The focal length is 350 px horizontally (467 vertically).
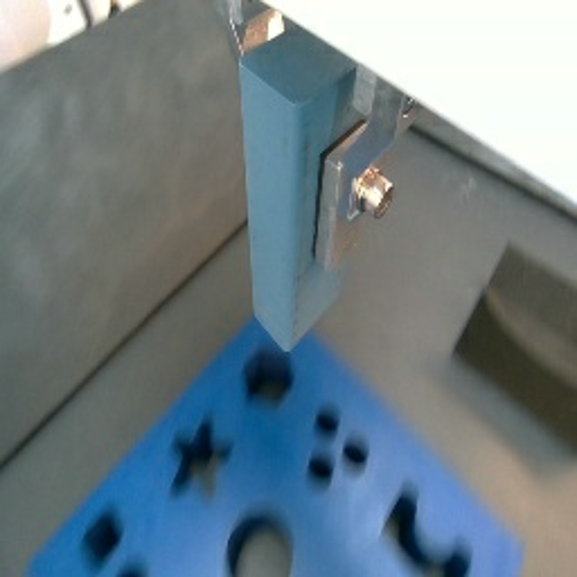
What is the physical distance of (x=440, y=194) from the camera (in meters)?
0.455

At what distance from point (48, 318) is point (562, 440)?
1.516 feet

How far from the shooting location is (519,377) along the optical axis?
11.87 inches

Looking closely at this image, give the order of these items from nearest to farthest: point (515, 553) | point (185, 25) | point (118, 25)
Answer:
point (515, 553) < point (118, 25) < point (185, 25)

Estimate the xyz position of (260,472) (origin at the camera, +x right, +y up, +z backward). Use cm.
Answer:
(-1.5, -9.6, -25.0)

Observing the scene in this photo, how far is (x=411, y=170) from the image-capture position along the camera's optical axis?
1.572ft

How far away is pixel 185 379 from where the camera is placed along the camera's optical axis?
34.2 centimetres

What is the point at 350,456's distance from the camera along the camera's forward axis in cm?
27.0

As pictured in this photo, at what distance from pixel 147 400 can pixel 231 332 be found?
3.66 inches

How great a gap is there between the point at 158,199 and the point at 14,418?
0.200 m

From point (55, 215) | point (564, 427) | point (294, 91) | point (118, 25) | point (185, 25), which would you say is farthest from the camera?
point (185, 25)

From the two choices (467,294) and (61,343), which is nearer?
(61,343)

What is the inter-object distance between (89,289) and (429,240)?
1.223 ft

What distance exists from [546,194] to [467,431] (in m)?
0.277

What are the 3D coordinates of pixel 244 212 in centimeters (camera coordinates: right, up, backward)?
(-4.5, 7.1, -43.1)

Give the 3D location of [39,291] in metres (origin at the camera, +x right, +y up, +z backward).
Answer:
(-0.219, -0.001, -0.316)

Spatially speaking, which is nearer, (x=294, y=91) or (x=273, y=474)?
(x=294, y=91)

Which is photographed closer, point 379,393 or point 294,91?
point 294,91

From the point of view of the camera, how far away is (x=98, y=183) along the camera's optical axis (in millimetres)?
343

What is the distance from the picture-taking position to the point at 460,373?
0.336 meters

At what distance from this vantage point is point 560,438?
0.302 m

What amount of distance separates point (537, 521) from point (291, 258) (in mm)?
280

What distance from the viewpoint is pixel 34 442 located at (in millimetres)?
316
